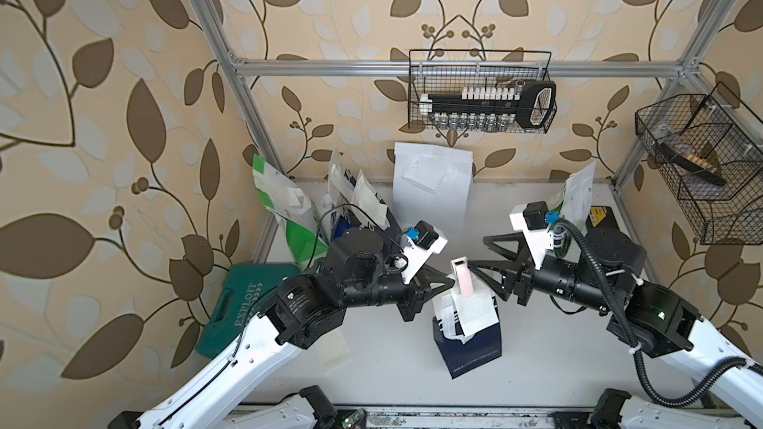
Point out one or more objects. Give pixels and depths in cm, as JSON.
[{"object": "blue white Cheerful bag", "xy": [341, 188], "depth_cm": 91.7}, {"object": "dark tool in basket", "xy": [686, 155], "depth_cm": 76.2}, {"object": "green tool case", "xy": [246, 285], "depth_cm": 92.4}, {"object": "aluminium frame", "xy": [692, 71], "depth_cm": 89.8}, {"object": "black socket set holder", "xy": [528, 103], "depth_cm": 84.8}]
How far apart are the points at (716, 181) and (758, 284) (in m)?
0.230
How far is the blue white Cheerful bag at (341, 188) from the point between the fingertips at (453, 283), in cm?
45.4
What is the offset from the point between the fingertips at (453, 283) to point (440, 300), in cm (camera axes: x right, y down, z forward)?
-2.3, 3.2, 0.9
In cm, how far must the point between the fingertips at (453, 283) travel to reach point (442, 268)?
4.1
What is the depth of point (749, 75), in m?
0.764
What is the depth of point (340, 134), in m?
1.121
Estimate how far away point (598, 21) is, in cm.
86.0
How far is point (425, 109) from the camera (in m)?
0.848
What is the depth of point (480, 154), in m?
1.177
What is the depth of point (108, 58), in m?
0.611
